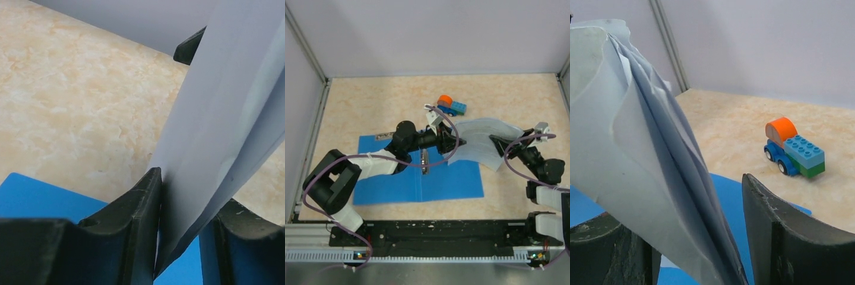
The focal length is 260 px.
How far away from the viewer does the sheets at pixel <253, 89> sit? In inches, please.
~2.9 in.
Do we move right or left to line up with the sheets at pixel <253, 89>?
Right.
